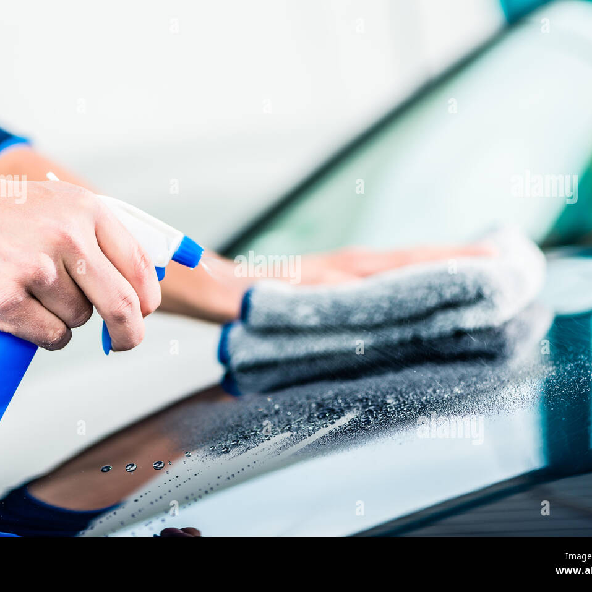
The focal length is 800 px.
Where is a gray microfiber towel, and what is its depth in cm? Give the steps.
Pixel: (385, 319)
Edges: (219, 356), (540, 286)
Apparent span = sqrt((540 - 219)**2 + (356 - 286)**2) = 329 px
Physical span ~ 22.0 cm
Depth = focal length * physical span / apparent span = 800 * 22.0 / 329 = 53.5 cm
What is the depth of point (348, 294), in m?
0.551
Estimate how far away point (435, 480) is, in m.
0.375
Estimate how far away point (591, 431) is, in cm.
39.2
